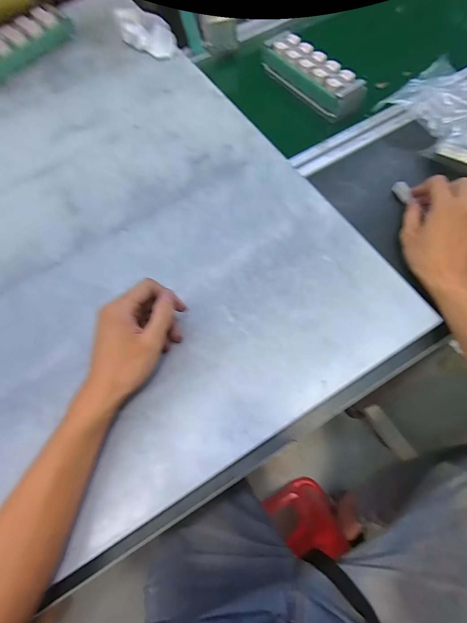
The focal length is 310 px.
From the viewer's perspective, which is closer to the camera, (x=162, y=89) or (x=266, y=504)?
(x=162, y=89)

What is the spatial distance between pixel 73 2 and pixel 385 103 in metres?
0.690

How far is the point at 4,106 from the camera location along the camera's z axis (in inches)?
22.56

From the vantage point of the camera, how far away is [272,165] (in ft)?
1.480

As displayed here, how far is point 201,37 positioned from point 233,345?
644 mm

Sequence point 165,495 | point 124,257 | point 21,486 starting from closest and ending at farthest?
1. point 21,486
2. point 165,495
3. point 124,257

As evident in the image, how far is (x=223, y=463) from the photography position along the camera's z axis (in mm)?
309

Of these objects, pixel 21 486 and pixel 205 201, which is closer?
pixel 21 486

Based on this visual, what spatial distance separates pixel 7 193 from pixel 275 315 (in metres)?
0.429

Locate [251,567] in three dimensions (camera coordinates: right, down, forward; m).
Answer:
(0.027, 0.374, 0.441)

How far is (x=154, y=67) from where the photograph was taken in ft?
1.870

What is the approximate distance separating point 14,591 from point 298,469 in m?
0.882

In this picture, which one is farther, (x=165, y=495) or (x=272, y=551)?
(x=272, y=551)

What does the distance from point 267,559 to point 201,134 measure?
2.133 feet

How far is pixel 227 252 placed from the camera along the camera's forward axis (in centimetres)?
40.0

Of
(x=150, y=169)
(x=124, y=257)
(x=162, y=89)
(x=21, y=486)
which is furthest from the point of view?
(x=162, y=89)

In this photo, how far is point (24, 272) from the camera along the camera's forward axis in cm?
41.2

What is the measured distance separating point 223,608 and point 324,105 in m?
0.761

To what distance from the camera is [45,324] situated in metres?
0.384

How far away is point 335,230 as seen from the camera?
0.404 m

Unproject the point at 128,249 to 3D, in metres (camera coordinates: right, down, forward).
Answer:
(-0.136, -0.079, 0.416)

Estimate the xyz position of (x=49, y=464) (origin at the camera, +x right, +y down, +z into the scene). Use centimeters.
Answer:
(-16.1, 13.5, 27.3)

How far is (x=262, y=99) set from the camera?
2.317ft
